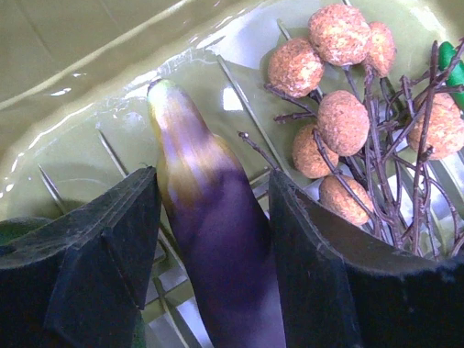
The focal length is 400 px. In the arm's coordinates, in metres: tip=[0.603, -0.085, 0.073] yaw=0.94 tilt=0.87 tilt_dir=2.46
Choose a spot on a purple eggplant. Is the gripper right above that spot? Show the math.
Purple eggplant: at (216, 215)
Spot straight below the gripper: (212, 176)
Gap right in the image ≈ 0.001 m
Gap up in the image ≈ -0.010 m
Image right, in the arm's axes = (cos(yaw), sin(yaw)) = (cos(0.94), sin(0.94)) = (0.590, 0.808)
Image up, in the arm's axes = (-sin(yaw), cos(yaw)) = (-0.808, 0.590)
Move = gap right × image right + gap up × image up = 0.001 × (0.590, 0.808) + (-0.010) × (-0.808, 0.590) = (0.009, -0.005) m
Goal = tip + move = (0.603, -0.085) + (0.009, -0.005) = (0.612, -0.090) m
Length of the move = √(0.009² + (-0.005)²) = 0.010 m
Lined up (within 0.02 m)? 0.010 < 0.02, so yes
